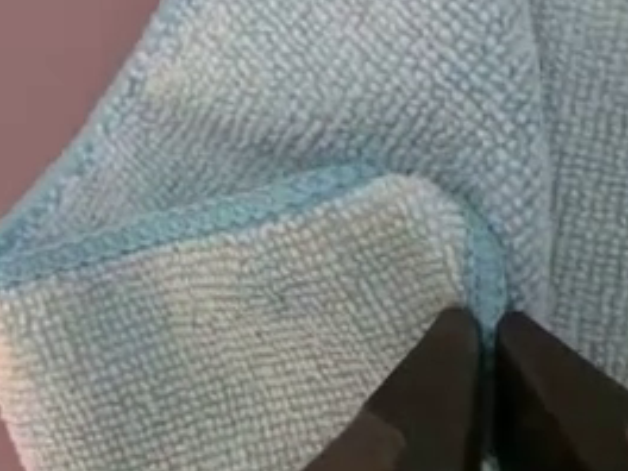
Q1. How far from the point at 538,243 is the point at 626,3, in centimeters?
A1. 3.4 cm

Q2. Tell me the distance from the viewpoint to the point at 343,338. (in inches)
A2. 4.2 in

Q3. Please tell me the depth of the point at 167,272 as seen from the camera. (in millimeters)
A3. 113 mm

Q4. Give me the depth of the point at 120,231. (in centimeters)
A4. 11.6 cm

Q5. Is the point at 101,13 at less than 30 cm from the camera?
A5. yes

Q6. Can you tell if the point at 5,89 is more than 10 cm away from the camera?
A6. yes

